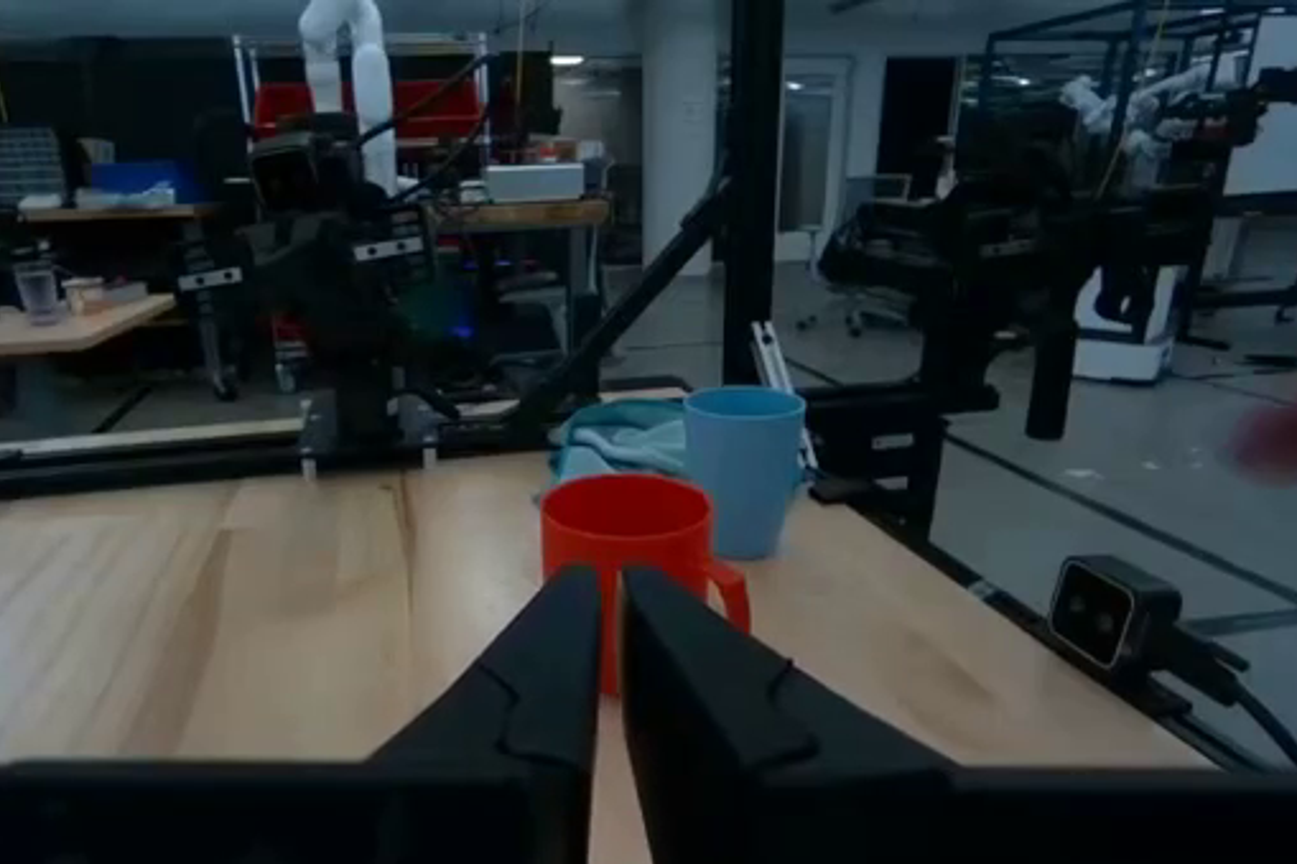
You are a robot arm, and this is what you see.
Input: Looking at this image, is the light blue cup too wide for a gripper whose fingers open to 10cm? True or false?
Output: false
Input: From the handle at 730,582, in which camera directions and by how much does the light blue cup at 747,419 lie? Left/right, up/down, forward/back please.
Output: 4.4cm to the right; 8.0cm up; 14.7cm forward
